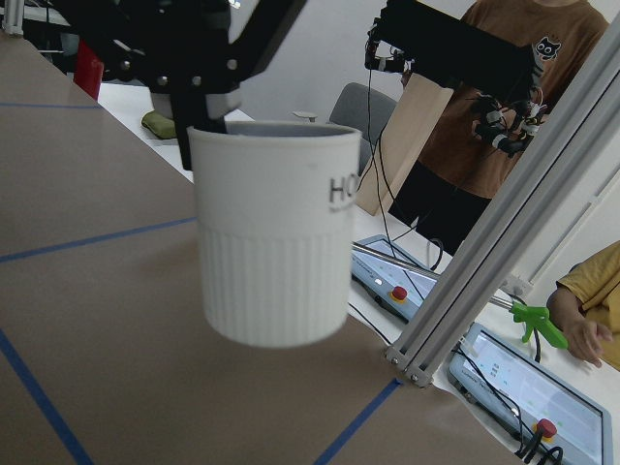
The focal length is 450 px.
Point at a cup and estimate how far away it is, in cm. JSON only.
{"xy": [276, 183], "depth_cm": 22.8}
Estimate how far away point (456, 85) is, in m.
1.16
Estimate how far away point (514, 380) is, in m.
0.84
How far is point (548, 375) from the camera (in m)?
0.89
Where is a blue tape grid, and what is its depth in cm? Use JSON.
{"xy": [339, 443], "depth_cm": 48.0}
